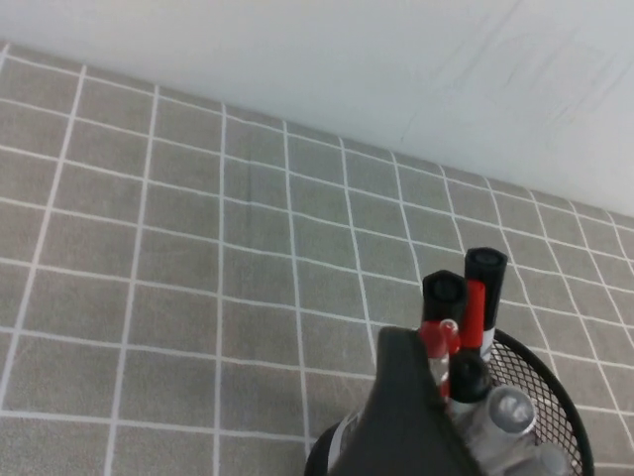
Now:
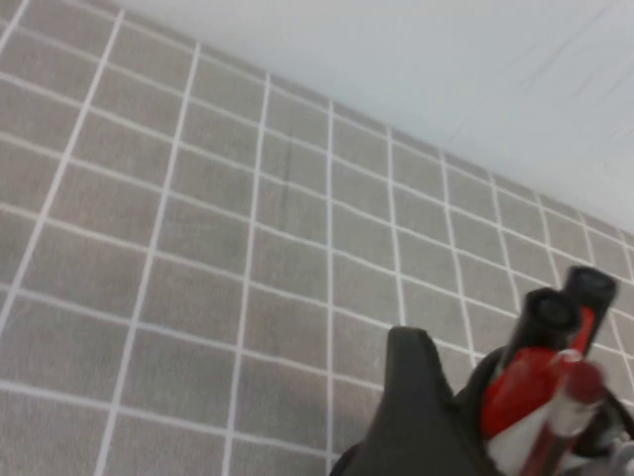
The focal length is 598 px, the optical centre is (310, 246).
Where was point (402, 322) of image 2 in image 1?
[366, 315]
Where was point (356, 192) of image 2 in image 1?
[315, 203]
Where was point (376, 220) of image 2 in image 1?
[336, 225]
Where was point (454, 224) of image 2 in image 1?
[409, 219]
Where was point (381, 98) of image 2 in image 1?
[331, 112]
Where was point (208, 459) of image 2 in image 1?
[200, 454]
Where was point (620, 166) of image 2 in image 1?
[560, 144]
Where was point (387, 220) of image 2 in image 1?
[346, 224]
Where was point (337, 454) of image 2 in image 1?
[314, 438]
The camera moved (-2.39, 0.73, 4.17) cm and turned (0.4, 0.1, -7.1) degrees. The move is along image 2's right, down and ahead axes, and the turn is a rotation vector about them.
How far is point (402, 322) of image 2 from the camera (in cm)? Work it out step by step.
Match in image 1: (366, 315)
Lens distortion: small
Without the rotation = (366, 315) rotated by (-0.4, -0.1, 7.1) degrees = (356, 326)
Parallax in x = 356 - 402 = -46 px
Pixels from centre = 356 - 310 = 46 px
Depth = (focal length * move right - pixels from centre * move ahead) / parallax = (598 * (-2.39) - 46 * 4.17) / (-46) = (-1429.22 - 191.82) / (-46) = -1621.04 / (-46) = 35.2 cm
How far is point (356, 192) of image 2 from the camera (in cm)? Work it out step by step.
Match in image 1: (315, 203)
Lens distortion: small
Without the rotation = (315, 203) rotated by (-0.4, -0.1, 7.1) degrees = (319, 208)
Parallax in x = 319 - 356 = -37 px
Pixels from centre = 319 - 310 = 9 px
Depth = (focal length * move right - pixels from centre * move ahead) / parallax = (598 * (-2.39) - 9 * 4.17) / (-37) = (-1429.22 - 37.53) / (-37) = -1466.75 / (-37) = 39.6 cm
